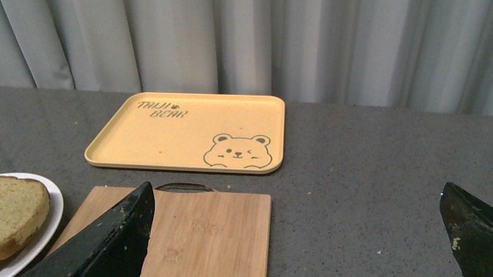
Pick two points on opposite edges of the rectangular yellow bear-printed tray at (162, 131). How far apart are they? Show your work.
Real span: about 31.4 cm
Edges: (103, 128), (283, 135)
Span in pixels = sqrt((283 - 103)^2 + (135 - 128)^2) = 180 px
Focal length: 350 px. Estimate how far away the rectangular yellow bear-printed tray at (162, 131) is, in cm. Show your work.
Distance = focal length * real span / span in pixels = 350 * 31.4 / 180 = 61.1 cm
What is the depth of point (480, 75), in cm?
67.4
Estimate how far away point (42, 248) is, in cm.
39.6
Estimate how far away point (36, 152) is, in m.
0.571
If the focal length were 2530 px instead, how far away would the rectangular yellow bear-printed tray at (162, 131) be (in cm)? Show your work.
Distance = focal length * real span / span in pixels = 2530 * 31.4 / 180 = 441.3 cm
